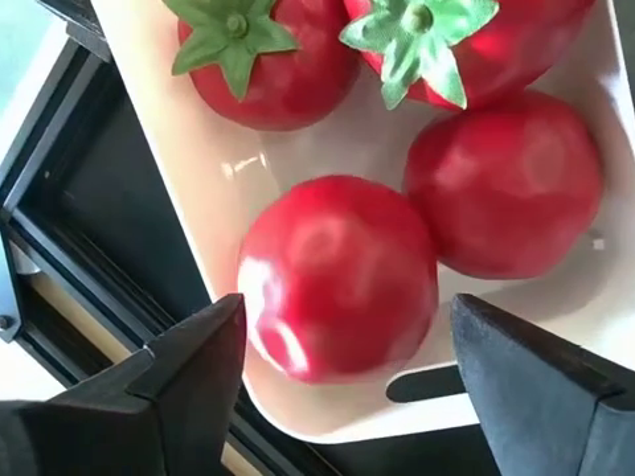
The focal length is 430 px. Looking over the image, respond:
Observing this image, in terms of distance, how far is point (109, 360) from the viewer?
0.804 feet

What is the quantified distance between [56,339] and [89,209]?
0.080 metres

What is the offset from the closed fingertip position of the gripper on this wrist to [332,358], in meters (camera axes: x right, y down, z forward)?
(-0.005, 0.015, 0.013)

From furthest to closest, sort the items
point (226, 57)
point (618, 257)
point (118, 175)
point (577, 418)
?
point (118, 175) → point (618, 257) → point (226, 57) → point (577, 418)

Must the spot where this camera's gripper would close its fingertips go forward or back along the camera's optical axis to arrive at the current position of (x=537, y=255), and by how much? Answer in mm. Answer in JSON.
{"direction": "forward", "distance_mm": 26}

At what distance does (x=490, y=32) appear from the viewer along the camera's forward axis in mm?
109

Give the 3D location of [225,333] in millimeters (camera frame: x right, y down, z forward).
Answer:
(-18, 19, 83)

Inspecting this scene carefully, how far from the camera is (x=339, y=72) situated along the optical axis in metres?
0.134

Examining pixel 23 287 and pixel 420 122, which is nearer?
pixel 420 122

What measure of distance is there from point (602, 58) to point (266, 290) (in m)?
0.120

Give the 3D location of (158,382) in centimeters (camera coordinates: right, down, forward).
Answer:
(-2.3, 2.1, 6.1)

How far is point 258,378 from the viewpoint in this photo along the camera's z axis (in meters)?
0.145

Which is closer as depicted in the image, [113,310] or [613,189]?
[613,189]

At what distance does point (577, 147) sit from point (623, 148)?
0.013 metres

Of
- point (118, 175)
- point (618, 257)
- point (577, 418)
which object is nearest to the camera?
point (577, 418)

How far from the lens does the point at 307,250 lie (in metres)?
0.121

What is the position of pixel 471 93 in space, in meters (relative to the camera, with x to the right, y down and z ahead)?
(0.044, -0.041, 0.123)

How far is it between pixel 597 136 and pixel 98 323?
0.249 metres

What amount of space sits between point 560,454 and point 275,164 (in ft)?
0.463

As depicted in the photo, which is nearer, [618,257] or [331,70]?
[331,70]

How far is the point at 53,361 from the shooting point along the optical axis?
244mm

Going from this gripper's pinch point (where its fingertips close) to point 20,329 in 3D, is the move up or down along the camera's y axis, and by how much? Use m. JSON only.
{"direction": "down", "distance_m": 0.033}

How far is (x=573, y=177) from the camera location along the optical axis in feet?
0.422

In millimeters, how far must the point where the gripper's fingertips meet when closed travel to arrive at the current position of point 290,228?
33

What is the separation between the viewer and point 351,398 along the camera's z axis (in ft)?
0.503

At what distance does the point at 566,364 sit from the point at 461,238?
2.82 inches

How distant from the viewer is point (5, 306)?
0.237 metres
